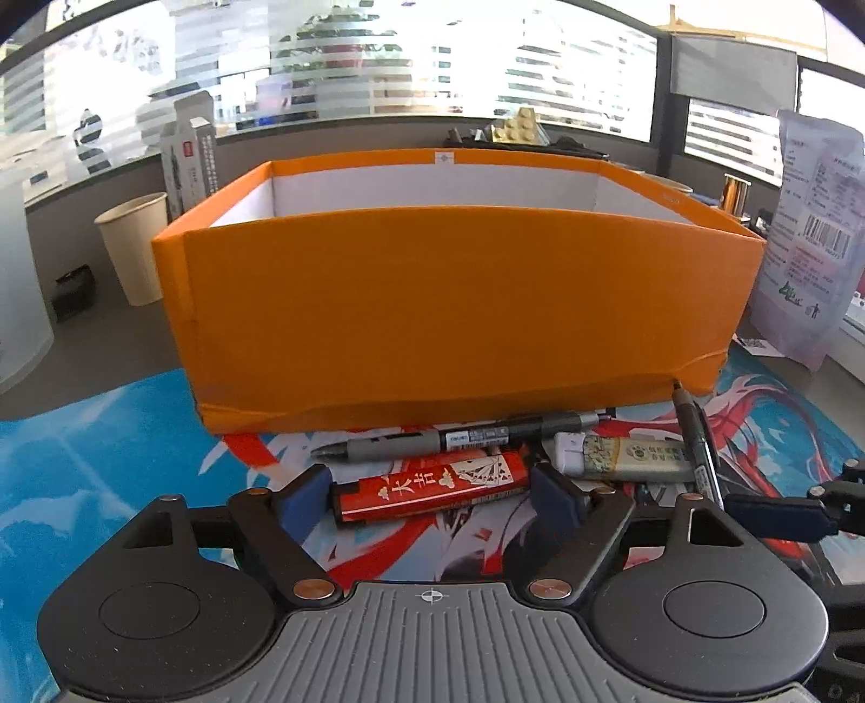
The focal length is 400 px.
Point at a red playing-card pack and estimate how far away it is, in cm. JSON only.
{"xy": [439, 486], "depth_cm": 14.5}
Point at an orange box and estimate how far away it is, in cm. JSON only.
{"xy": [412, 286], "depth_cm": 14.1}
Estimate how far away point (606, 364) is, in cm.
17.3
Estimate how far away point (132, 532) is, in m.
0.07
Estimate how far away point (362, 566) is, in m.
0.13
